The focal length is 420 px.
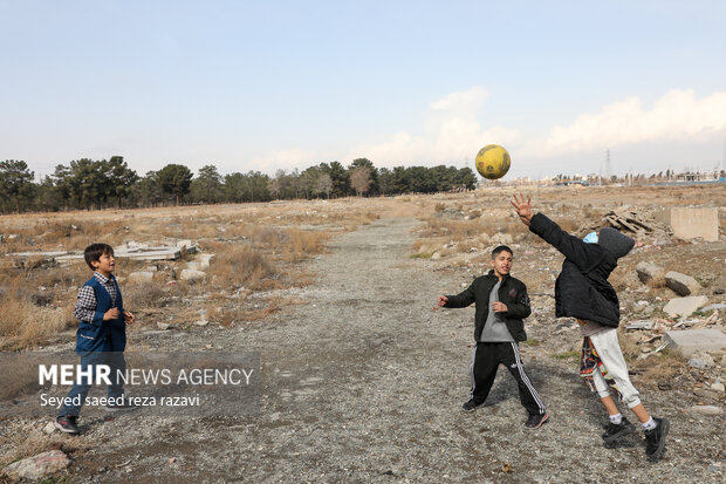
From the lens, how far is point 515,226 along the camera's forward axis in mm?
18938

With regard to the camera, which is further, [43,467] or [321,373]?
[321,373]

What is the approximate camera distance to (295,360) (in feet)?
19.7

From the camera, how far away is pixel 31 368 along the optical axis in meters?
5.46

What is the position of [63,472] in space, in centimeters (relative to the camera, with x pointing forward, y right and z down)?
(327, -230, 177)

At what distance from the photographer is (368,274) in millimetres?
12898

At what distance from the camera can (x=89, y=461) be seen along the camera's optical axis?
3.48 metres

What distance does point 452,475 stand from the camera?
320cm

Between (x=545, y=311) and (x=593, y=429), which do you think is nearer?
(x=593, y=429)

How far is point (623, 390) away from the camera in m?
3.25

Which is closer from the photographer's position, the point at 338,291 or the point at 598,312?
the point at 598,312

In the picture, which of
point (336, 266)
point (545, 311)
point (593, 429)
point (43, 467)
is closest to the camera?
point (43, 467)

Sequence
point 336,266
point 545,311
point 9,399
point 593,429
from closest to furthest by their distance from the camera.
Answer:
1. point 593,429
2. point 9,399
3. point 545,311
4. point 336,266

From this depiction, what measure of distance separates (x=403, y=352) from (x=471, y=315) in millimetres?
2375

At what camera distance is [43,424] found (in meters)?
4.11

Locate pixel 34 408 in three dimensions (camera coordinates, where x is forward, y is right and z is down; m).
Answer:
(4.50, -3.48, 1.76)

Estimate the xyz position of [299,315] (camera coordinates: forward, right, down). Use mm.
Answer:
(8508, -1278, 1477)

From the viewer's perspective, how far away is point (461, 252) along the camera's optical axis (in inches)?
592

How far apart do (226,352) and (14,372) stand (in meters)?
2.53

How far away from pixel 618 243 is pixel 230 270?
1060cm

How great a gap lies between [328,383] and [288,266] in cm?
961

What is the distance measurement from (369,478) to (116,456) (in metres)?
2.14

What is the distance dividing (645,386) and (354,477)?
356cm
